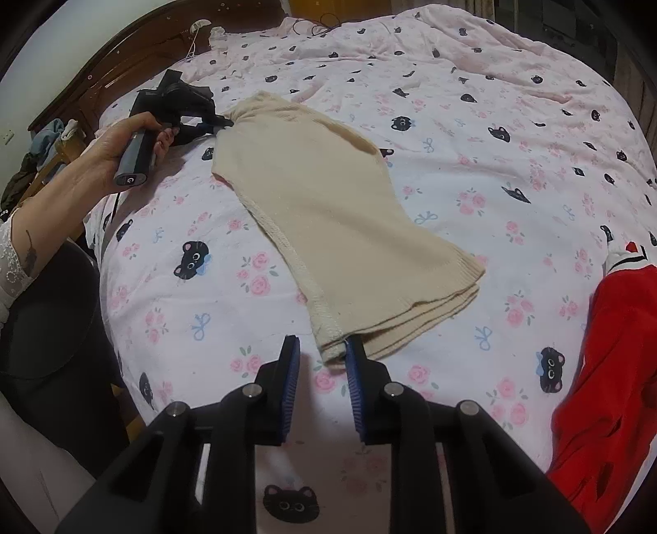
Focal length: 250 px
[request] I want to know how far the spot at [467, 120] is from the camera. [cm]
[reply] 24.7
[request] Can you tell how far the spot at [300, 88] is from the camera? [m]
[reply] 0.394
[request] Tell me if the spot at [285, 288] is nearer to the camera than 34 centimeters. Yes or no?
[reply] Yes.
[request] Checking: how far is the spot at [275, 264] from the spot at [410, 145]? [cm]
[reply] 18.7
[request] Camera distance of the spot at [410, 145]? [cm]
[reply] 22.6
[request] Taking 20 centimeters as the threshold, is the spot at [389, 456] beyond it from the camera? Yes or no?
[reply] No.
